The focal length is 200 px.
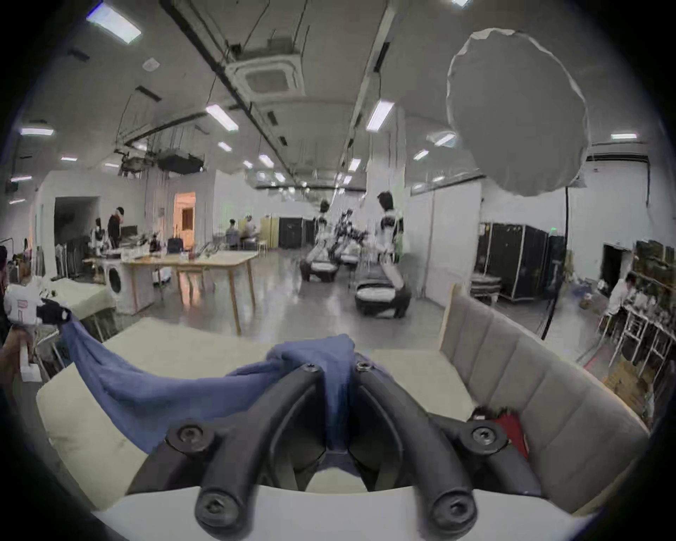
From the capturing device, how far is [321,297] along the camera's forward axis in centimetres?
312.1

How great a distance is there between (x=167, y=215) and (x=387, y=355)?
28.031 ft

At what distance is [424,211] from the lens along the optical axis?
310.0cm

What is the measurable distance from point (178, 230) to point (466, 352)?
336.35 inches

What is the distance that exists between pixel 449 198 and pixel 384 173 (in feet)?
11.017

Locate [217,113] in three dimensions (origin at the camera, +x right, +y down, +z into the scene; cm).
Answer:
(-238.9, -311.6, 267.0)

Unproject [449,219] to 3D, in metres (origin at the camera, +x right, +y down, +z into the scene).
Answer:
(1.581, -0.732, 2.492)

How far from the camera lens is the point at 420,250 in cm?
325.7

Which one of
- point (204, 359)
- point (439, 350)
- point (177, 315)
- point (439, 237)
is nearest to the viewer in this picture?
point (204, 359)

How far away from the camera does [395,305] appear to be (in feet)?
7.620

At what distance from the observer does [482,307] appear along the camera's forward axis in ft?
2.256

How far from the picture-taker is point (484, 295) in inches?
117.22

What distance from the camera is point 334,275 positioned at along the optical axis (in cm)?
387.0

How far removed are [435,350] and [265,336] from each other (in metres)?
1.621

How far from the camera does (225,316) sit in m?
2.272

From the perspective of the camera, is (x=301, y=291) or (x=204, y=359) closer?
(x=204, y=359)

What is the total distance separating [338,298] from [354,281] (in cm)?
102.1

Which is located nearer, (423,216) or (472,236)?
(472,236)

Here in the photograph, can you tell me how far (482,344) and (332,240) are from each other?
334.2 centimetres

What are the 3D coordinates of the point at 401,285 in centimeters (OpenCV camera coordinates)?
(80.6, 18.8, 244.1)

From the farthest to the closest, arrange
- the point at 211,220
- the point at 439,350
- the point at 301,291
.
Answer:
the point at 211,220 → the point at 301,291 → the point at 439,350

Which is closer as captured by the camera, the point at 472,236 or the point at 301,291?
the point at 472,236

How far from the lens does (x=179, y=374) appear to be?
620 millimetres
